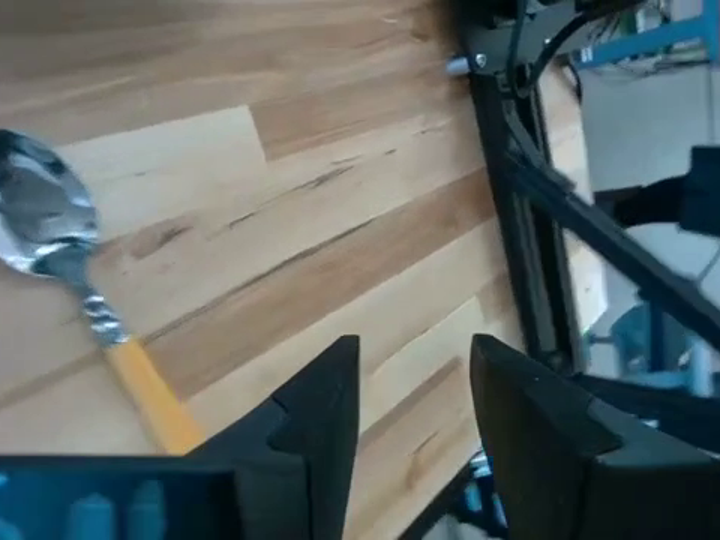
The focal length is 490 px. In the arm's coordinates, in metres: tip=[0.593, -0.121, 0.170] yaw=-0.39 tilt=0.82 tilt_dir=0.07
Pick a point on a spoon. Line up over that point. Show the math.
Spoon: at (24, 195)
Spot straight below the gripper: (149, 310)
Error right in the image ≈ -0.052 m
Error up in the image ≈ 0.050 m
Image right, in the arm's axes = (cos(yaw), sin(yaw)) = (cos(-0.39), sin(-0.39)) = (0.925, -0.380)
Image up, in the arm's axes = (-sin(yaw), cos(yaw)) = (0.380, 0.925)
Move = error right · image right + error up · image up = -0.052 · (0.925, -0.380) + 0.050 · (0.380, 0.925) = (-0.029, 0.066) m
New position = tip + move = (0.593, -0.121) + (-0.029, 0.066) = (0.564, -0.055) m
Length of the move = √((-0.029)² + 0.066²) = 0.072 m
Lined up before the move (within 0.02 m)? 0.072 ≥ 0.02, so no
